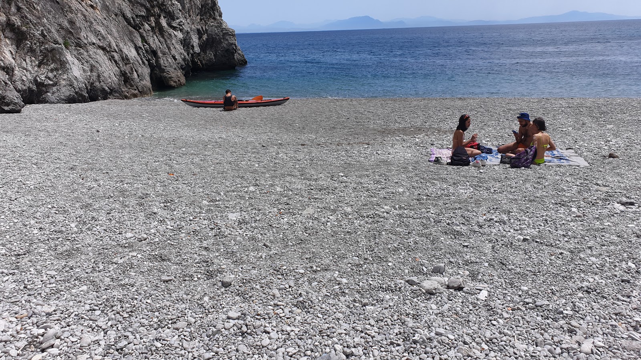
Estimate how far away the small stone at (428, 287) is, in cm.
589.1
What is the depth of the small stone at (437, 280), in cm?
605.1
